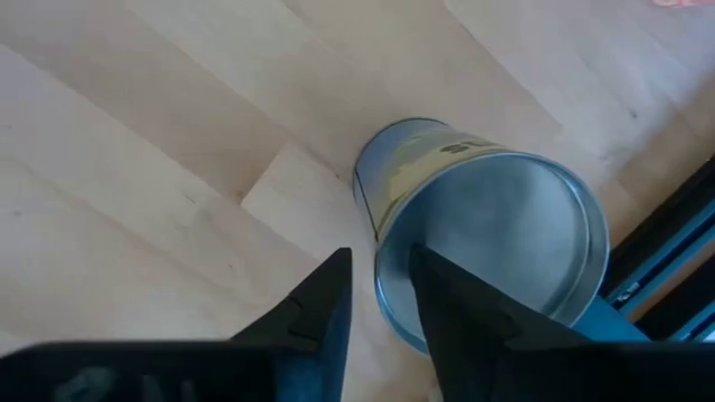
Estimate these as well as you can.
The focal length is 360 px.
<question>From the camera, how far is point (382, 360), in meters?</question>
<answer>0.219 m.</answer>
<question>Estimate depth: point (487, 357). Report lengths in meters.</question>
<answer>0.057 m.</answer>
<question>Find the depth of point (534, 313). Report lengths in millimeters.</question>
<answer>64 mm.</answer>
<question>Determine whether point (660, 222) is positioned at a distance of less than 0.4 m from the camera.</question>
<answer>Yes.</answer>
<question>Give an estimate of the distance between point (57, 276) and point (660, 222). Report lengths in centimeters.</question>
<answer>32.4 cm.</answer>
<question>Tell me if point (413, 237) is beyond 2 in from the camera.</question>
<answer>Yes.</answer>
